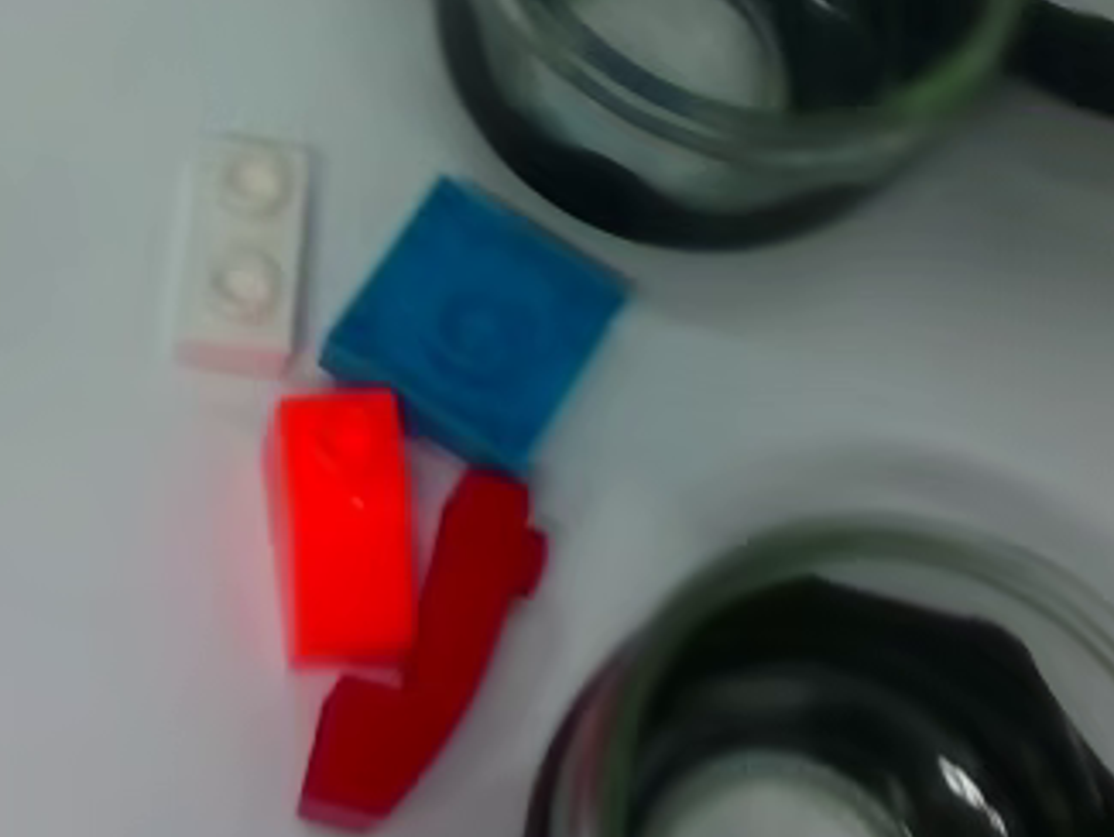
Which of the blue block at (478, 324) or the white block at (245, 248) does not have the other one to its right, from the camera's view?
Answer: the blue block
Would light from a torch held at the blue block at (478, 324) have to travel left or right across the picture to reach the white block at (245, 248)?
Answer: left
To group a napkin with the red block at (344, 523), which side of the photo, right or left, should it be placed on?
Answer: left
